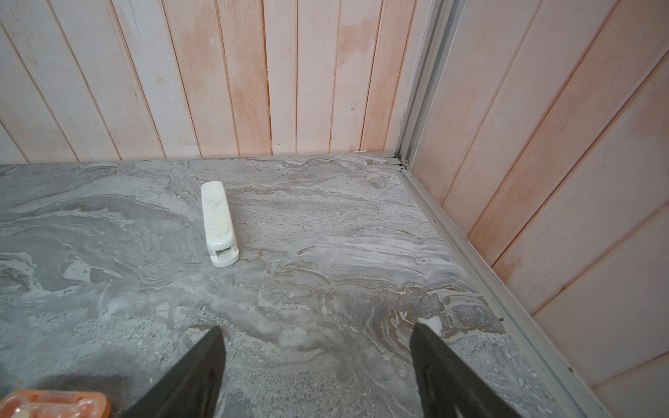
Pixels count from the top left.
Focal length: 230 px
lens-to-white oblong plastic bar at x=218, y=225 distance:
0.258 metres
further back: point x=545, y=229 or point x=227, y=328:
point x=545, y=229
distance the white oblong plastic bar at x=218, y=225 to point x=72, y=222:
0.217 metres
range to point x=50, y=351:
0.194 metres
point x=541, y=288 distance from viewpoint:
0.277 metres
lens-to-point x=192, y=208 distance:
0.335 metres
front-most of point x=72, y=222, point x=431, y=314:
point x=431, y=314
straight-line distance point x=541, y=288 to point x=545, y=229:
0.066 metres
